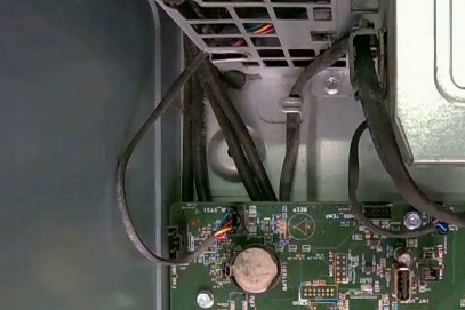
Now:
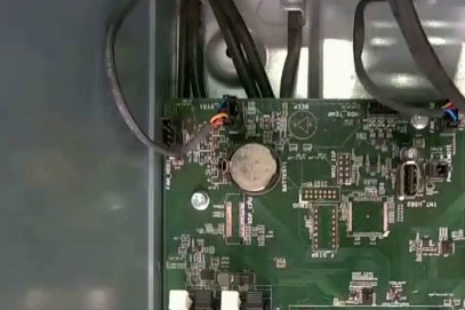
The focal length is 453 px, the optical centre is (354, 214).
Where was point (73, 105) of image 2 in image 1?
[88, 250]
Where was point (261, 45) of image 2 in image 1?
[260, 142]
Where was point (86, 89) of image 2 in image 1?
[99, 228]
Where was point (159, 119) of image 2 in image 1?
[165, 229]
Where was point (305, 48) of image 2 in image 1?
[303, 145]
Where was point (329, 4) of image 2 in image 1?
[326, 104]
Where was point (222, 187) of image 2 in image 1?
[226, 286]
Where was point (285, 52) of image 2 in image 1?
[283, 149]
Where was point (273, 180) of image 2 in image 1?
[274, 281]
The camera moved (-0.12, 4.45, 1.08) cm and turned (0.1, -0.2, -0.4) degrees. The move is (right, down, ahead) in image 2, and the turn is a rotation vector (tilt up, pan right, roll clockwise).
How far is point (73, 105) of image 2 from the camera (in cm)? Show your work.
In image 1: (88, 250)
Lens distortion: small
Corrected for the turn = (88, 250) rotated by (-0.1, 0.2, 0.4) degrees = (90, 249)
Shift in y = 249 - 105 = 144 px
Pixels from centre = 249 - 214 = 35 px
Depth = (focal length * move down - pixels from centre * move ahead) / shift = (453 * 4.45 - 35 * 1.08) / 144 = (2015.85 - 37.8) / 144 = 1978.05 / 144 = 13.7 cm
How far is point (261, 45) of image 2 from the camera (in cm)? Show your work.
In image 1: (260, 142)
Lens distortion: small
Corrected for the turn = (260, 142) rotated by (-0.1, 0.2, 0.4) degrees = (262, 142)
Shift in y = 142 - 45 = 97 px
Pixels from centre = 142 - 214 = -72 px
Depth = (focal length * move down - pixels from centre * move ahead) / shift = (453 * 4.45 - (-72) * 1.08) / 97 = (2015.85 - (-77.76)) / 97 = 2093.61 / 97 = 21.6 cm
